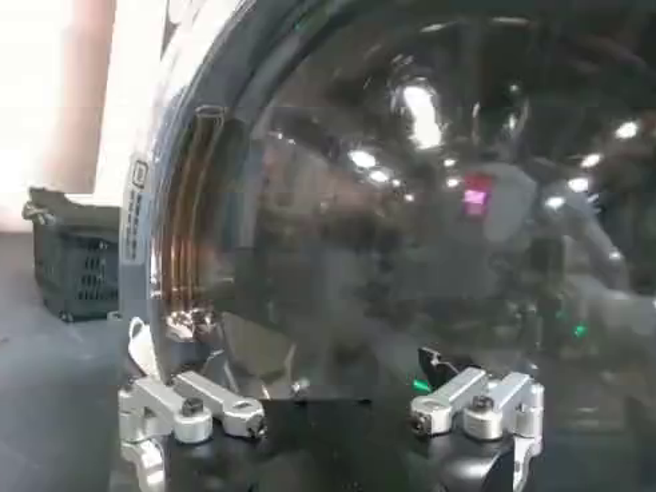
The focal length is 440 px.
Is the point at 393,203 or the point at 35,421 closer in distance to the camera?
the point at 393,203

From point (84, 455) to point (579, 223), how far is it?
97.8cm

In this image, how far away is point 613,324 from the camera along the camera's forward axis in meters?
0.340

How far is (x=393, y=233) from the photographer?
1.349 ft

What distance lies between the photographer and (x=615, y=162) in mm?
339

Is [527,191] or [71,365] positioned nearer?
[527,191]

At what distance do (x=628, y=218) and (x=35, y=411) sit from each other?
1.194 metres

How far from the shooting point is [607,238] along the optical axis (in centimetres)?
34.2

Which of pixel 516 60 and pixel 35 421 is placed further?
pixel 35 421

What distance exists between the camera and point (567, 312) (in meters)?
0.353

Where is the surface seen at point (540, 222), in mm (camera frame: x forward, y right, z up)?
(361, 169, 18)

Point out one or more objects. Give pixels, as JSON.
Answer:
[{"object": "glass", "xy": [433, 201]}]

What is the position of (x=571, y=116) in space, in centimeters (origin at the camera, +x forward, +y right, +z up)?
(35.2, 18.7, 9.9)

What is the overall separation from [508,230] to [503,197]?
2.8 centimetres

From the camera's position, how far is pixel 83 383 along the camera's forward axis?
1175 mm

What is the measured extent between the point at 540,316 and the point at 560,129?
148mm

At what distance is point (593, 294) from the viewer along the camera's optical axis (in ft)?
1.130

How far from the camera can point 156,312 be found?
369 millimetres
